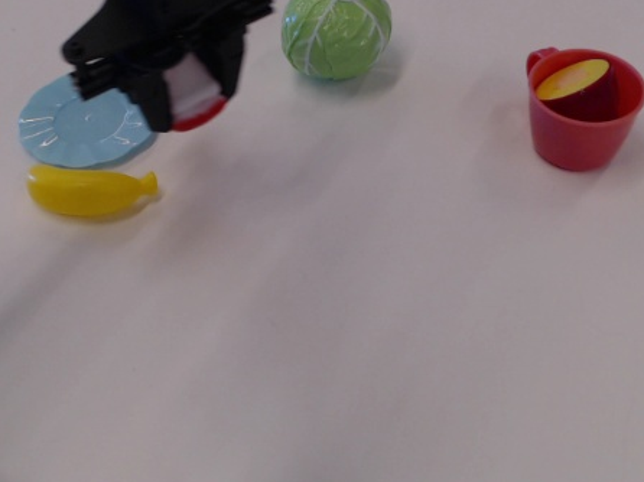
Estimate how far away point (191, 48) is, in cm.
40.4
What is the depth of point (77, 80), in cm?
38.1
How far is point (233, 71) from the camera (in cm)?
42.1
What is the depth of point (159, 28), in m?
0.37
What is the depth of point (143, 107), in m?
0.40
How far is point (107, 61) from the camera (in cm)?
38.7
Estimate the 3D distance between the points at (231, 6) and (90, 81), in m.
0.07
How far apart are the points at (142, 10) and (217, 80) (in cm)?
6.9
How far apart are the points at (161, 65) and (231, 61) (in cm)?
3.7
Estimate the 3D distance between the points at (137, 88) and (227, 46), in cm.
4.6
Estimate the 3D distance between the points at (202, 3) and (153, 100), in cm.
5.2
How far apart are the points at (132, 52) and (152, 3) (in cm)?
3.1
